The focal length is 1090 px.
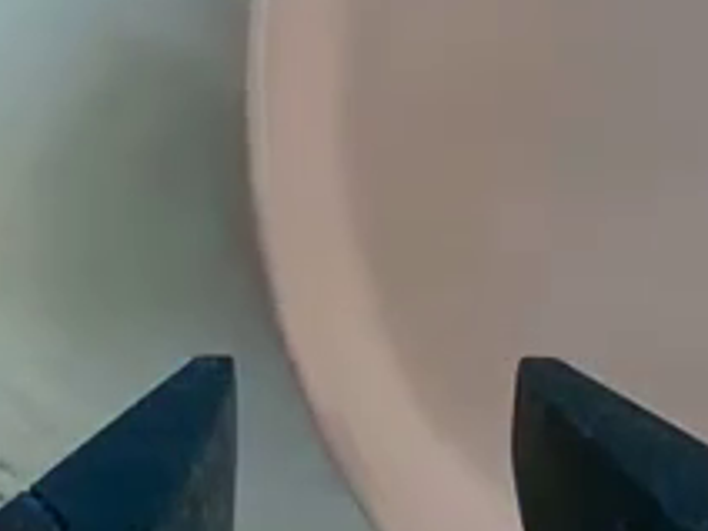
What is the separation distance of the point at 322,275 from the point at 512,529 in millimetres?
45

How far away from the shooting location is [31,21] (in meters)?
0.126

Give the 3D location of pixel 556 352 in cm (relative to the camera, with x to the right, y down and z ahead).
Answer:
(2.6, 1.1, 14.3)

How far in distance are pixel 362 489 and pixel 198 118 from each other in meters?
0.049

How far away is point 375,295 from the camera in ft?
0.448

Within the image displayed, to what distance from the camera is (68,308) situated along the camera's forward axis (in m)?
0.138

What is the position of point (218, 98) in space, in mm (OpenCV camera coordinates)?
(-17, -21, 132)

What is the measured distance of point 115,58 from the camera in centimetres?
12.9

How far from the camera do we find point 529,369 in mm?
104

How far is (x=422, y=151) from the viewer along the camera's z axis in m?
0.133

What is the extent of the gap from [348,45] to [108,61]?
2.9 centimetres

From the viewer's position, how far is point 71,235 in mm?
135

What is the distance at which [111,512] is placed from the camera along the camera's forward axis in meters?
0.071

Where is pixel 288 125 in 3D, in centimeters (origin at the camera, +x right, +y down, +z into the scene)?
(-0.8, -1.6, 12.2)

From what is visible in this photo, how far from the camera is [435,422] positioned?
0.468 feet

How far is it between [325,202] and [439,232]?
16 millimetres

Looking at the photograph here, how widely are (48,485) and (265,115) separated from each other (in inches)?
2.10
